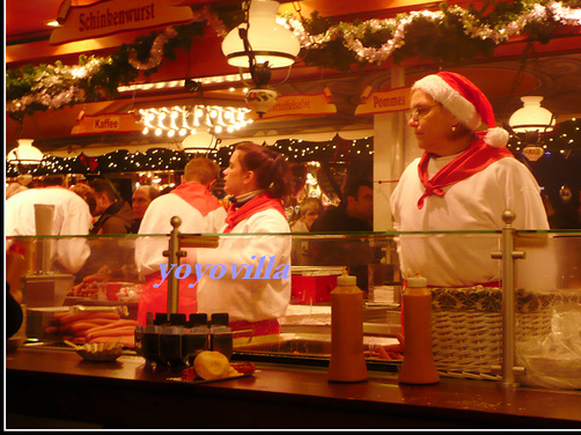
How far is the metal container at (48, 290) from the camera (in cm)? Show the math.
Edge pixels: (23, 287), (72, 287)
True span ≈ 17.0 cm
Span in the image = 72 − 23 = 49 px
Focal length ≈ 740 px
Depth = focal length × true span / span in the image = 740 × 17.0 / 49 = 256.7 cm
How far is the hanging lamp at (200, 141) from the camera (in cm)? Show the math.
Edge pixels: (182, 141), (219, 142)
True span ≈ 40.0 cm
Span in the image = √((219 − 182)² + (142 − 141)²) = 37 px
Depth = focal length × true span / span in the image = 740 × 40.0 / 37 = 800.0 cm
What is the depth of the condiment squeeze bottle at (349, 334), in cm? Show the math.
Edge pixels: (346, 272), (346, 383)
True span ≈ 26.6 cm
Span in the image = 383 − 272 = 111 px
Depth = focal length × true span / span in the image = 740 × 26.6 / 111 = 177.3 cm
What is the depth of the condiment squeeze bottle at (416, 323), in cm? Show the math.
Edge pixels: (419, 275), (418, 384)
True span ≈ 25.8 cm
Span in the image = √((419 − 418)² + (384 − 275)²) = 109 px
Depth = focal length × true span / span in the image = 740 × 25.8 / 109 = 175.2 cm
